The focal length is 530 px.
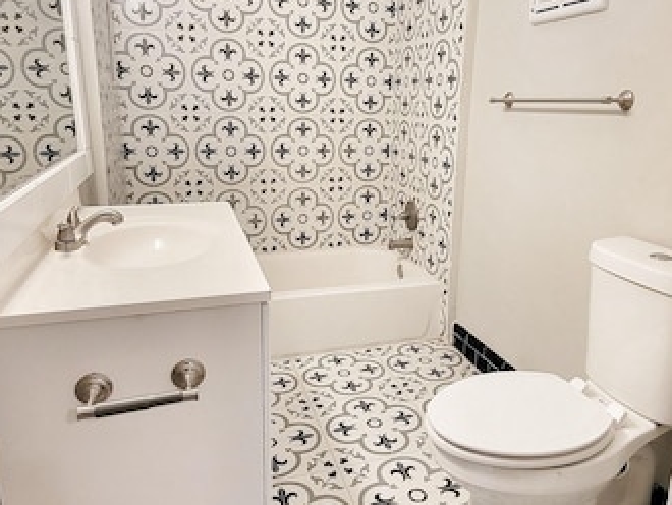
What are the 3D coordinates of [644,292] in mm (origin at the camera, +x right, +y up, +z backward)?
(710, -88, -1171)

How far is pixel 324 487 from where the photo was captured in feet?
5.45

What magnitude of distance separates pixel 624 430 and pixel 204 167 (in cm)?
211

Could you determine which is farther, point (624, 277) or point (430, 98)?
point (430, 98)

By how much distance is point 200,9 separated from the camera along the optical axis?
2428mm

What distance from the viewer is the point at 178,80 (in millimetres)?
2486

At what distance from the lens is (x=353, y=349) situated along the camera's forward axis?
2494 mm

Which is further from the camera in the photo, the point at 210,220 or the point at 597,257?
the point at 210,220

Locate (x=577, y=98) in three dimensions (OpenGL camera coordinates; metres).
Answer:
(0.73, 0.47, -1.52)

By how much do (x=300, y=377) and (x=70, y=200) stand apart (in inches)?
46.4

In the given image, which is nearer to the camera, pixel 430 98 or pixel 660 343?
pixel 660 343

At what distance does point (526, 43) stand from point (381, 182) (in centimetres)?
125

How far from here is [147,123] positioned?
98.2 inches

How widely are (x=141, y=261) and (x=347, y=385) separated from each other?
1.07 meters

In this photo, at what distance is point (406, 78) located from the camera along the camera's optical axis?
8.79 feet

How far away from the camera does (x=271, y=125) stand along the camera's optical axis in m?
2.65

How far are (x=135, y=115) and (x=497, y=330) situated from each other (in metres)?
1.87

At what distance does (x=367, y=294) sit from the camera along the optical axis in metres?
2.41

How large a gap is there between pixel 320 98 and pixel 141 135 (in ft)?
2.87

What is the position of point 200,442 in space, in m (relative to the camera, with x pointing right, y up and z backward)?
(-0.24, -0.34, -1.01)

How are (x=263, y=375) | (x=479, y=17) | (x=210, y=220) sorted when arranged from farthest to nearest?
(x=479, y=17)
(x=210, y=220)
(x=263, y=375)

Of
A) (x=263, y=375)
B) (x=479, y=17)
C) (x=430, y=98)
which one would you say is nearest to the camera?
(x=263, y=375)

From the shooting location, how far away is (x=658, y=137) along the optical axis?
1.28 metres
